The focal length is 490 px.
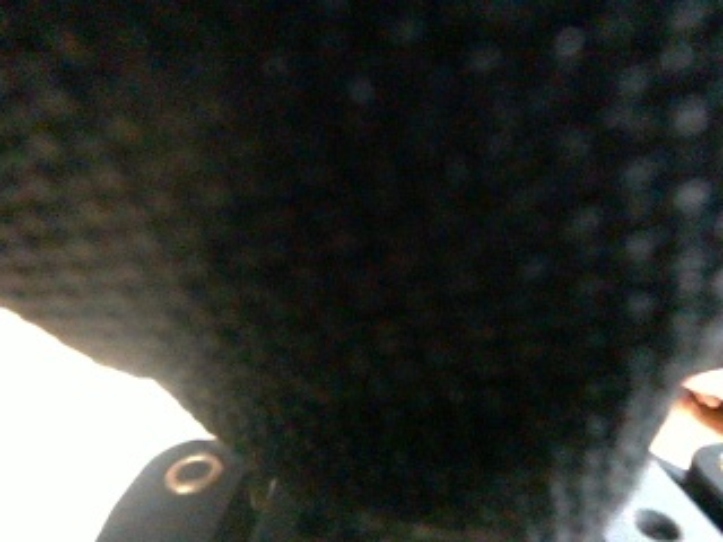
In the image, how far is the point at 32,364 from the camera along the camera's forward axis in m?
0.291

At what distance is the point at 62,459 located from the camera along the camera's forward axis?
0.874 ft

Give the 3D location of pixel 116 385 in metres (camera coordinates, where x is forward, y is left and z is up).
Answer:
(0.321, 0.160, -0.075)

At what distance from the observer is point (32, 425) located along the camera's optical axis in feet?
0.880

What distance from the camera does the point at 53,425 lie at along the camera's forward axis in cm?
27.6

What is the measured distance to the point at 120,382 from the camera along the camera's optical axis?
32.4 cm

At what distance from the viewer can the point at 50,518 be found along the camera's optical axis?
0.244m

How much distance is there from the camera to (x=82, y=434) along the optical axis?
0.283m

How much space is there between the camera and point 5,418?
0.261m

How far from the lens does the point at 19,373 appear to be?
0.282m
